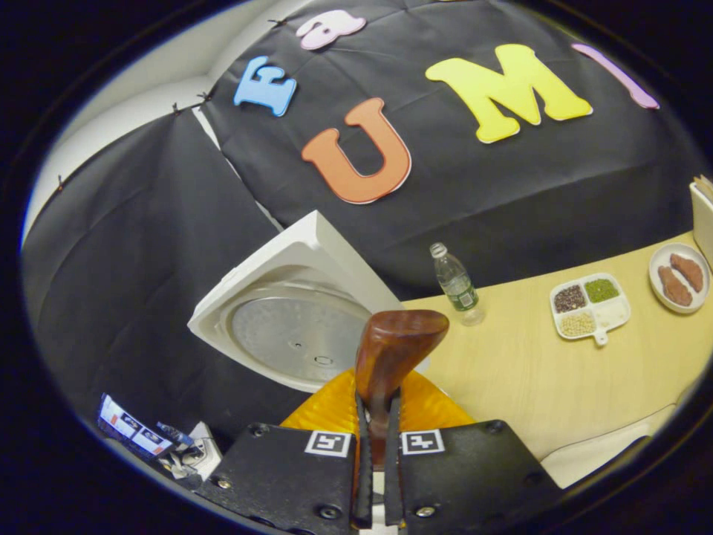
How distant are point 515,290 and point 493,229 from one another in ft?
0.620

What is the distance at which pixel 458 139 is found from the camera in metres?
0.475

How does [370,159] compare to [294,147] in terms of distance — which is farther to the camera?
[294,147]

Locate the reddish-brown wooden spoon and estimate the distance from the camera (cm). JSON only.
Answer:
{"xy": [393, 349], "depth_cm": 7.6}

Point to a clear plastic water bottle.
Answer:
(455, 282)

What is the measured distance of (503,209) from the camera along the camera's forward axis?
504 millimetres

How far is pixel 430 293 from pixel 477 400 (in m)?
0.485

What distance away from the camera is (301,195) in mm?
788

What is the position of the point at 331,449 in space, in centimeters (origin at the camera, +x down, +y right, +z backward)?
(6.5, -0.9, -5.4)

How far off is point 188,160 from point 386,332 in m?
1.182

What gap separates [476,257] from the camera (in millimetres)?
610

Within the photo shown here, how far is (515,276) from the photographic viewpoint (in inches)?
22.33

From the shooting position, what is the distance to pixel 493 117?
394 mm

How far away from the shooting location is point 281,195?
0.823 meters

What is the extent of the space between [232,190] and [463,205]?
0.875m

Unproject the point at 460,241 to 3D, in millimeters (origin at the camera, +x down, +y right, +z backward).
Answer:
(-84, 287, -613)

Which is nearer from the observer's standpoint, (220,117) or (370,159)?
(370,159)

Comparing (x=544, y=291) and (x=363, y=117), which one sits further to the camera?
(x=363, y=117)

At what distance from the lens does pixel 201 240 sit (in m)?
0.866
